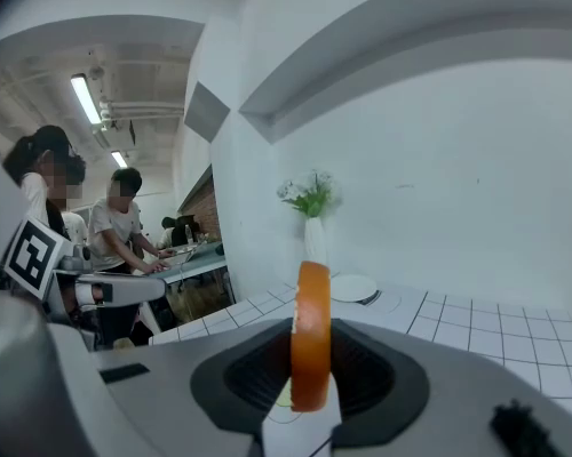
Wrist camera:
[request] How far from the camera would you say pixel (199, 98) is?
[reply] 68.0 centimetres
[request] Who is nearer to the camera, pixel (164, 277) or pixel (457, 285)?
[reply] pixel (457, 285)
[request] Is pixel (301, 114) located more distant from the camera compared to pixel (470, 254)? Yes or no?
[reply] yes
